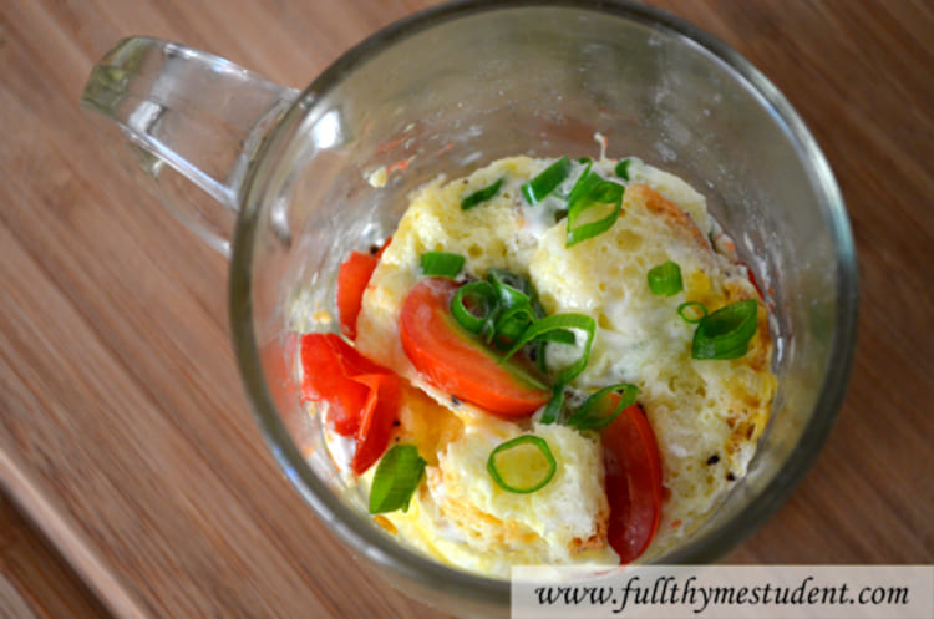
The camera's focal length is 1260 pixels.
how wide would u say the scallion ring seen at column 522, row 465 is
~1.0 centimeters
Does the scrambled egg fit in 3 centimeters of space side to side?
nope
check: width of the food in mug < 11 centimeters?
yep
